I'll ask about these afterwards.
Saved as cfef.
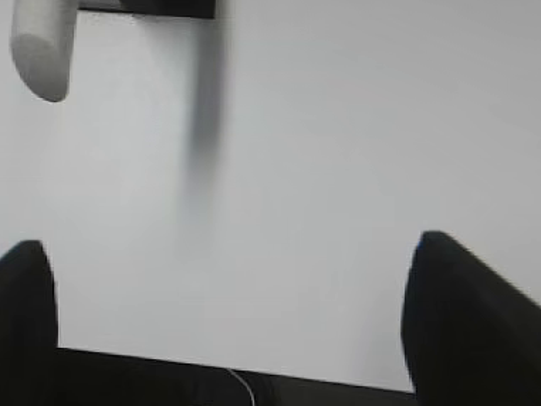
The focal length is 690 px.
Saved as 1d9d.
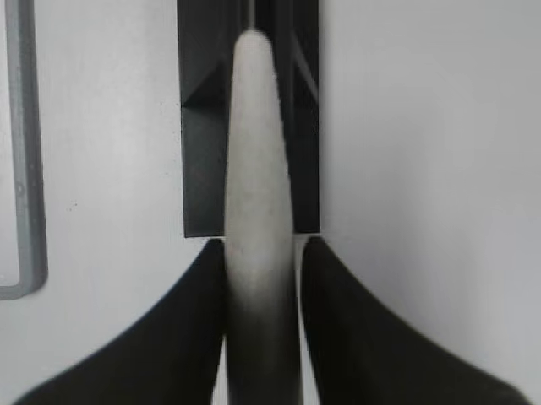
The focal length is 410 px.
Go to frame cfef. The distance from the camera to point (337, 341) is 368 mm.
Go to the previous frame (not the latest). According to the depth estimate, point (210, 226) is 373 mm from the camera.
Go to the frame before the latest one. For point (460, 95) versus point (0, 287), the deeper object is point (460, 95).
